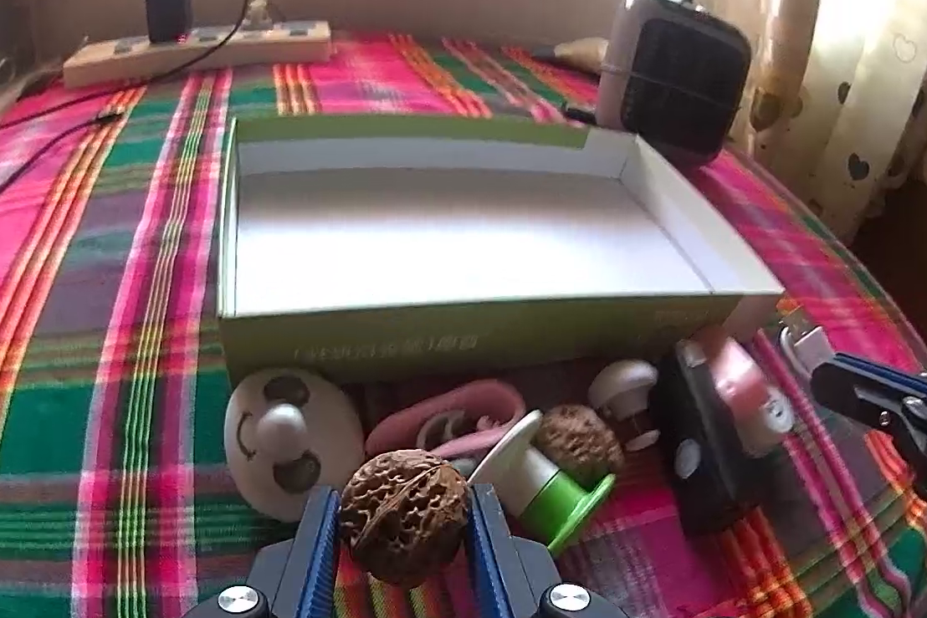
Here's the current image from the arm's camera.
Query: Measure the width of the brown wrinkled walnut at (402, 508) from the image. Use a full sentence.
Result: The brown wrinkled walnut at (402, 508) is approximately 2.9 cm in width.
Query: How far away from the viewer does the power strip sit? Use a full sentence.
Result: The power strip appears at a camera distance of 38.1 cm.
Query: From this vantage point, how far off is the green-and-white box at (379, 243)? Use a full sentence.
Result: From the viewpoint of this photo, the green-and-white box at (379, 243) is 22.2 cm away.
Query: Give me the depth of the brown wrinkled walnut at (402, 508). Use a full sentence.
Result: Seen from the camera, the brown wrinkled walnut at (402, 508) lies at a depth of 10.3 cm.
